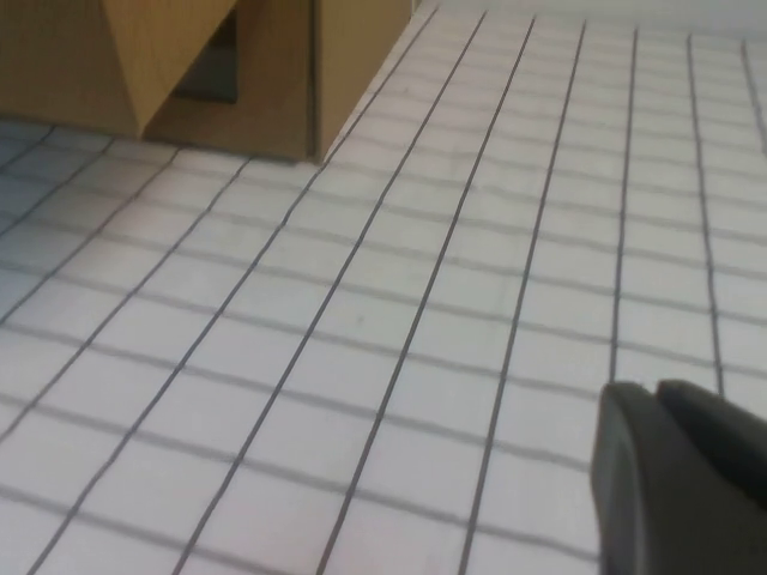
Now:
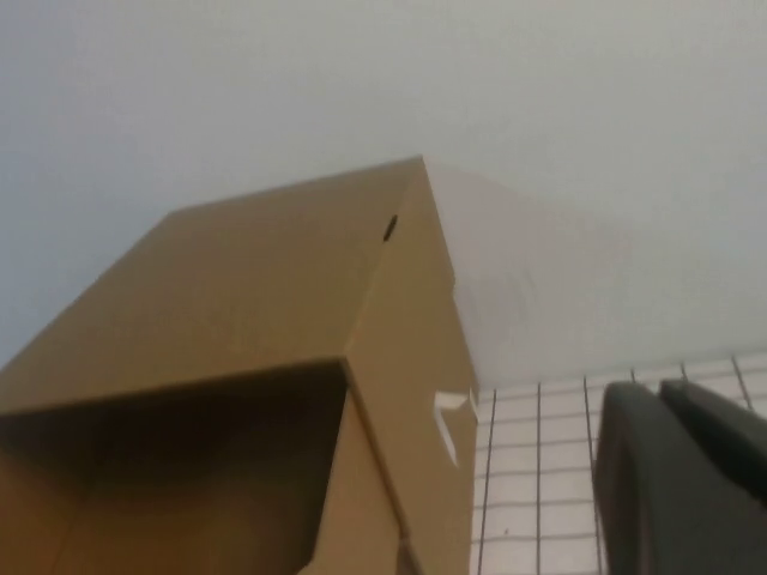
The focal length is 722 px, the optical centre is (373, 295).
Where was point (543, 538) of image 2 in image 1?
[441, 104]
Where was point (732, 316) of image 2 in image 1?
out of view
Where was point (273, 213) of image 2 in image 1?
out of view
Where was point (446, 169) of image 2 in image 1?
out of view
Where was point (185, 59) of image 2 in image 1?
out of view
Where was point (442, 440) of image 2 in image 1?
out of view
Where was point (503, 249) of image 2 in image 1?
out of view
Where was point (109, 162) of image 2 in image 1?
out of view
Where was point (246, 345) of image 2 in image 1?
out of view
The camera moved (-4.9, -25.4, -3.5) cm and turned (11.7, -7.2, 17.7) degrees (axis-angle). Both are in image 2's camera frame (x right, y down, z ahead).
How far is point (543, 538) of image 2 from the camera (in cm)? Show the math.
In image 1: (441, 104)
Lens distortion: small
Without the rotation = (441, 104) rotated by (-11.7, 7.2, -17.7) degrees = (491, 227)
Parallax in y = 227 - 538 = -311 px
Pixels from centre = 227 - 295 = -68 px
Depth = (focal length * move down - pixels from centre * move ahead) / parallax = (722 * (-25.4) - (-68) * (-3.5)) / (-311) = (-18338.8 - 238) / (-311) = -18576.8 / (-311) = 59.7 cm
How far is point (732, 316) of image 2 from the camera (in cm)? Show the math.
In image 1: out of view, so can't triangulate
Estimated depth: about 71.1 cm
